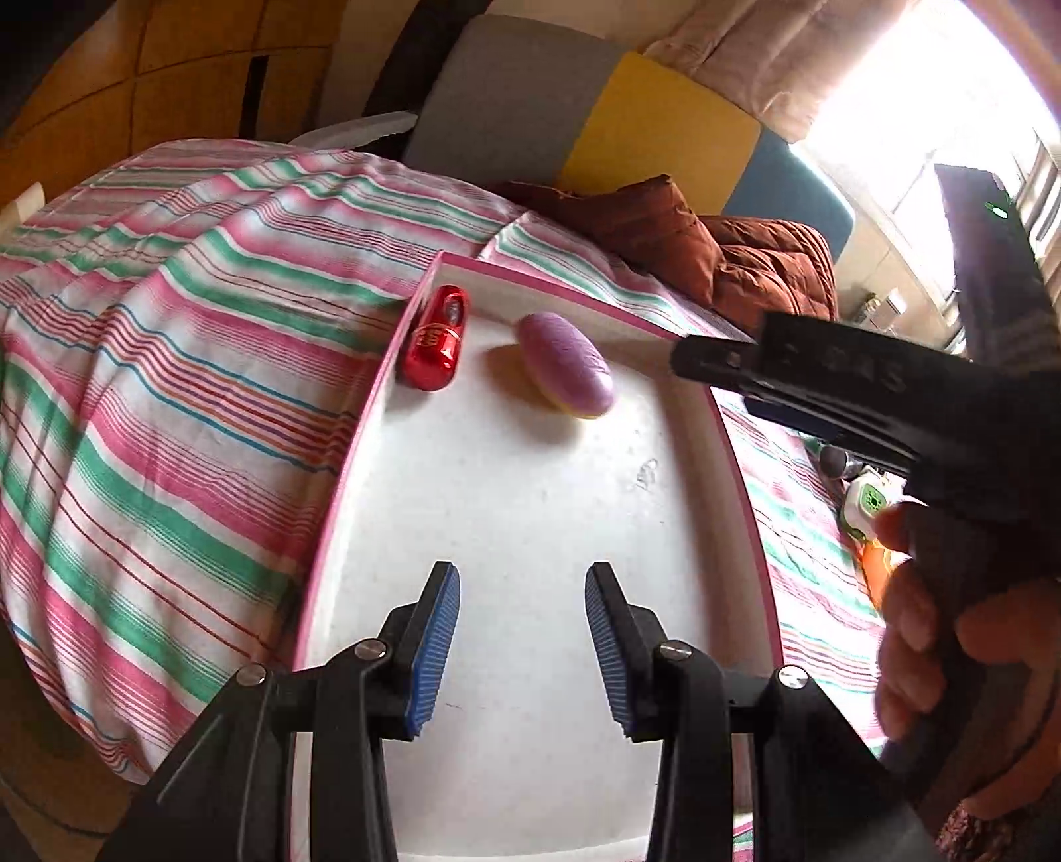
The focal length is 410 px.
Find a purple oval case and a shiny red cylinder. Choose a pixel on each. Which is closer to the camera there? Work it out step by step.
Purple oval case: pixel (564, 364), depth ≈ 20.3 cm
Shiny red cylinder: pixel (436, 346), depth ≈ 17.8 cm
Compare the depths: 17.8 < 20.3
Closer: shiny red cylinder
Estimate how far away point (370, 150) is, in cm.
61.9
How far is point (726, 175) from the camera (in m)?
0.682
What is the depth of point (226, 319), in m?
0.180
